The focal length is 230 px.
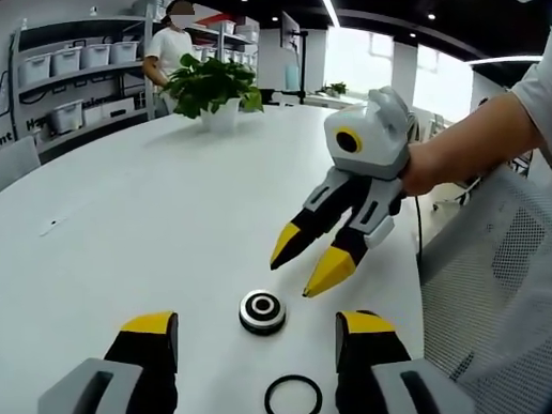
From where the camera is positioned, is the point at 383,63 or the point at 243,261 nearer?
the point at 243,261

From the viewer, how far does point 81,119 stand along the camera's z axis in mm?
1450

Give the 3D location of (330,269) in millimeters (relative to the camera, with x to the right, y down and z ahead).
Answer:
(43, 49, 172)

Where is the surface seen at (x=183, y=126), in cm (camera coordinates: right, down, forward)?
(-39.0, -34.4, 86.6)

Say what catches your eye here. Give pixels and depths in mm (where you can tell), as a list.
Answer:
- wheel (262,311): 182 mm
- ring (292,398)

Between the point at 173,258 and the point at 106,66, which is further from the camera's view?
the point at 106,66

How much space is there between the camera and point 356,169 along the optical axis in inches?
8.54

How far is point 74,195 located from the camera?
1.188 feet

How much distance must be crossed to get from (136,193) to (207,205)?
16.1 centimetres

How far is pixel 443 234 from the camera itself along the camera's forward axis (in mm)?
258

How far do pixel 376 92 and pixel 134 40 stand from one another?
313.4cm

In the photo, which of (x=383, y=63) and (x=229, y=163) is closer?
(x=229, y=163)

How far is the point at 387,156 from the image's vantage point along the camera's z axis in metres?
0.178

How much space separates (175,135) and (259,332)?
774mm

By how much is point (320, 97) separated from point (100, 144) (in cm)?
327.0

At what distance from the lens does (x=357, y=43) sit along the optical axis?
160.85 inches

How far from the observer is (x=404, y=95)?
14.097ft

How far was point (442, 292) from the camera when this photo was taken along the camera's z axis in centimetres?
22.1
